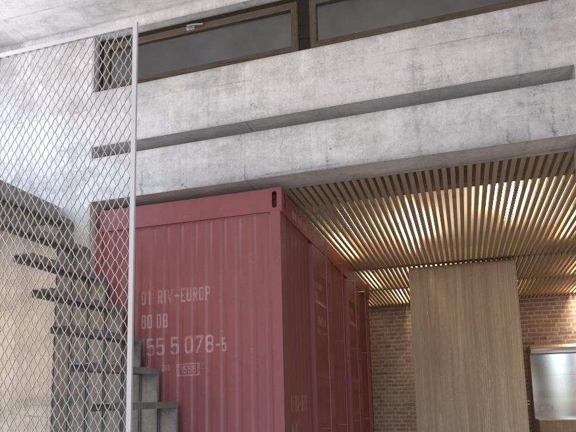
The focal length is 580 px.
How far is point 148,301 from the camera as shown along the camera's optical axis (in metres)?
5.33

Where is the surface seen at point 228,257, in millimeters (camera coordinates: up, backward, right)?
(-377, -5217, -534)

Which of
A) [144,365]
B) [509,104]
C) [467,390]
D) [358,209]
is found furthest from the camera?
[467,390]

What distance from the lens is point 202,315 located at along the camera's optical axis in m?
5.13

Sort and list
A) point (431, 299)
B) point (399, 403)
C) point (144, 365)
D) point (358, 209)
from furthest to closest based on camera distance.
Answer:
point (399, 403) > point (431, 299) > point (358, 209) > point (144, 365)

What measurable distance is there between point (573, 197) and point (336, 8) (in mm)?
2965

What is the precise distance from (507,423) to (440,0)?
17.6ft

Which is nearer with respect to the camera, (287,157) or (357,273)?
(287,157)

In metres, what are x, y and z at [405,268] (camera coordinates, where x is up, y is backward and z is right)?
(-0.79, -8.75, 1.78)

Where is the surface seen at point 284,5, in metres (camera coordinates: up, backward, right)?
(1.91, -5.73, -0.04)

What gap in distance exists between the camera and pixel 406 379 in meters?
11.8

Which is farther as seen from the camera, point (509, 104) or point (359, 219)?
point (359, 219)

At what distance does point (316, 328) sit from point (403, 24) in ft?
9.59

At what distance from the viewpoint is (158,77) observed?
594cm

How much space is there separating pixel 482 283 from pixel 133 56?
564 cm

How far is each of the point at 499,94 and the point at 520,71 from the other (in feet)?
0.76

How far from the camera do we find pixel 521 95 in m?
4.74

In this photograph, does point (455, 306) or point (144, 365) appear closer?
point (144, 365)

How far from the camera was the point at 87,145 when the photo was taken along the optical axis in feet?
19.3

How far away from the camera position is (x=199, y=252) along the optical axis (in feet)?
17.4

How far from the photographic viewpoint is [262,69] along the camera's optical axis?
5525 mm

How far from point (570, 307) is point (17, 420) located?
401 inches

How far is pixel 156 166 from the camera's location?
558 centimetres
